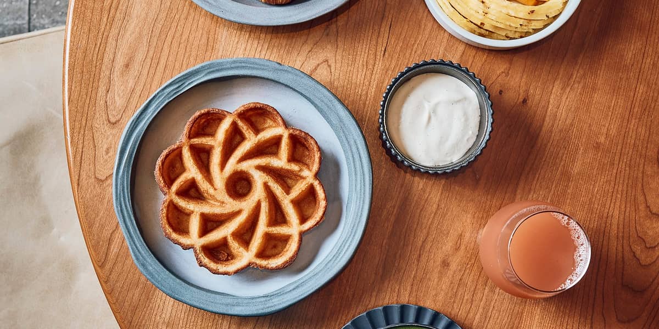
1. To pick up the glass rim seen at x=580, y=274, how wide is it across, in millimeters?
80 mm
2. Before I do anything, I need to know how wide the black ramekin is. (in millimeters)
111 mm
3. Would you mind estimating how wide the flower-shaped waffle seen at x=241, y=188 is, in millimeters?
172 mm
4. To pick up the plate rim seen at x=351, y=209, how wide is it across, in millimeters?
251 mm
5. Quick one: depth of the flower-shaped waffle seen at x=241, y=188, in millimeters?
687 mm
